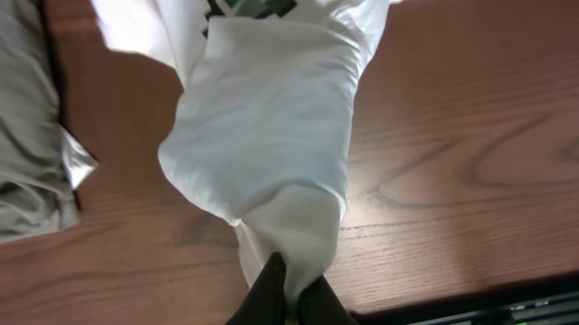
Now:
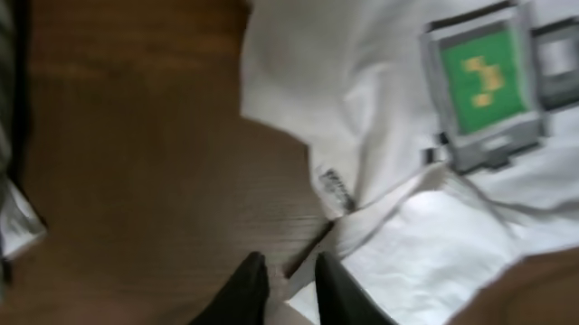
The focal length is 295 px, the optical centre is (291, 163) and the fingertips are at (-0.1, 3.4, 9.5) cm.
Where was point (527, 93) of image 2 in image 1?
out of view
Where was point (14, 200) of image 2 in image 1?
[68, 142]
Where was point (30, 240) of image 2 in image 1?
[88, 171]
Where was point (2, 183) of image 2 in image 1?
[58, 128]
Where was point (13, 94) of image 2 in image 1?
[45, 49]
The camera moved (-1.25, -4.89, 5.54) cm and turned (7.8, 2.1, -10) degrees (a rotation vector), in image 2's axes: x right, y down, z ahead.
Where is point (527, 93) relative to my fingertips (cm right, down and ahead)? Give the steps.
Match in image 1: out of view, so can't triangulate
Depth by eye ~ 20.4 cm
Right of the camera ~ 16.6 cm
Down from the camera ~ -4.9 cm
From the fingertips = (right, down, depth) - fingertips = (16.6, -4.9, 20.4) - (-0.1, 3.4, 9.5) = (16.7, -8.3, 10.9) cm
Between the fingers? no
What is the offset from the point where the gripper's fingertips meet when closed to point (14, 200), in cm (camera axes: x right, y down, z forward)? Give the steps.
Match in image 1: (68, 142)
Lens distortion: small
Corrected for the turn = (68, 142) rotated by (-7.8, -2.1, 10) degrees = (57, 142)
Shift in y = 142 - 200 = -58 px
Pixels from centre = 142 - 163 = -21 px
Depth = (focal length * move down - pixels from centre * move ahead) / shift = (295 * (-4.89) - (-21) * 5.54) / (-58) = (-1442.55 - (-116.34)) / (-58) = -1326.21 / (-58) = 22.9 cm
Right of the camera ~ -21.9 cm
Down from the camera ~ 3.0 cm
From the fingertips = (right, down, depth) - fingertips = (-21.9, 3.0, 22.9) - (-0.1, 3.4, 9.5) = (-21.8, -0.4, 13.4) cm
Between the fingers? no
